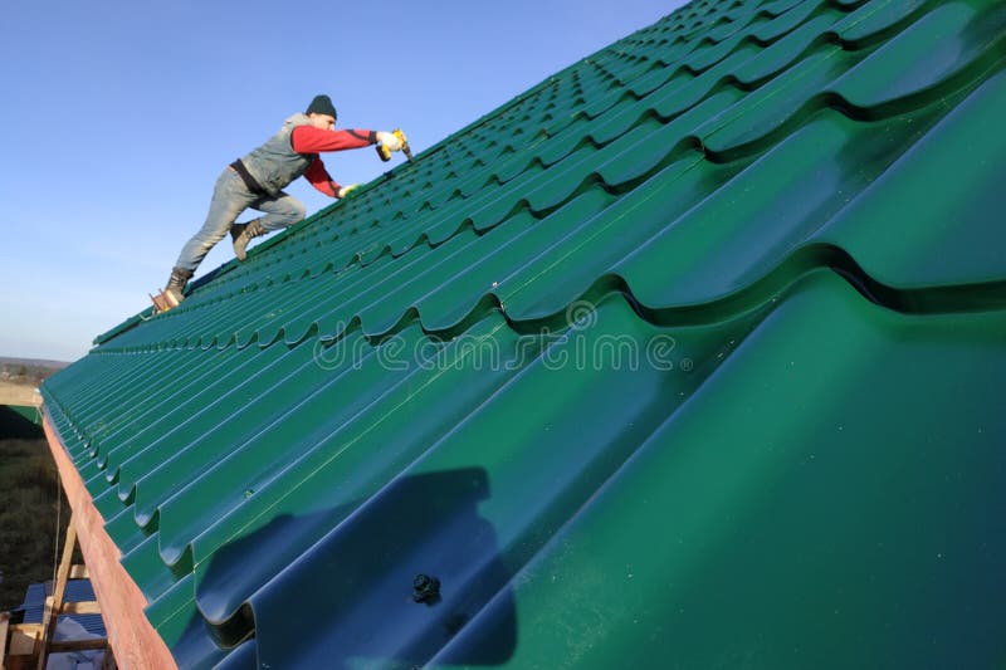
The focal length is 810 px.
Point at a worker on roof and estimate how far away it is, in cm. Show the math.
Pixel: (269, 186)
Edges: (154, 299), (337, 116)
Apparent size = sqrt((337 - 154)^2 + (299 - 116)^2) = 259 px
Actual size ≈ 155.0 cm
Distance = focal length * actual size / apparent size = 810 * 155.0 / 259 = 484.7 cm
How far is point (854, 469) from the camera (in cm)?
135.7
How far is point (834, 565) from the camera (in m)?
1.323
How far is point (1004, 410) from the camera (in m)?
1.346
